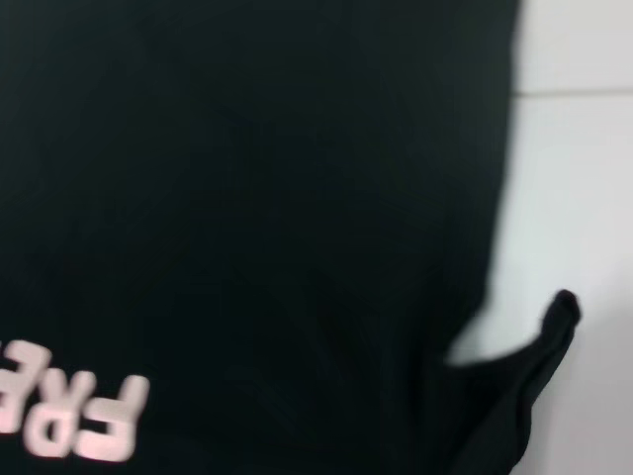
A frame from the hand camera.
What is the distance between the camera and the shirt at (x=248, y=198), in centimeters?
37
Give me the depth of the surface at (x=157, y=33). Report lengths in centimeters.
46
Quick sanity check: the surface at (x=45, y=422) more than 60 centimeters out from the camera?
No
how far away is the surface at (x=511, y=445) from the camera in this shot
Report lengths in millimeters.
261
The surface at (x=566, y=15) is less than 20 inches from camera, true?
Yes
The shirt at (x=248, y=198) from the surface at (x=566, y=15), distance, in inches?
8
